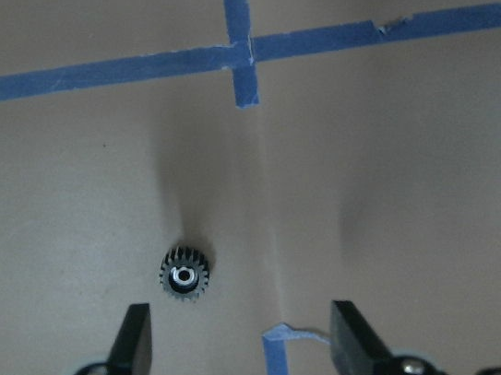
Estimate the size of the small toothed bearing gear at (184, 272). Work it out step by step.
True size ≈ 2.3 cm
Opposite edges: (184, 247), (184, 299)
Apparent size = 299 - 247 = 52 px
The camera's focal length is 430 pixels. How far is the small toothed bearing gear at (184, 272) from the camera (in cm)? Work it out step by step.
Depth = focal length × true size / apparent size = 430 × 2.3 / 52 = 19.0 cm
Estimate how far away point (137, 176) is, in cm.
18.6
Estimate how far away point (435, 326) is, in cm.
19.8
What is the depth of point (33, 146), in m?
0.184
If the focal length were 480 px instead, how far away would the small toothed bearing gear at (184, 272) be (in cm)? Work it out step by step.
Depth = focal length × true size / apparent size = 480 × 2.3 / 52 = 21.2 cm
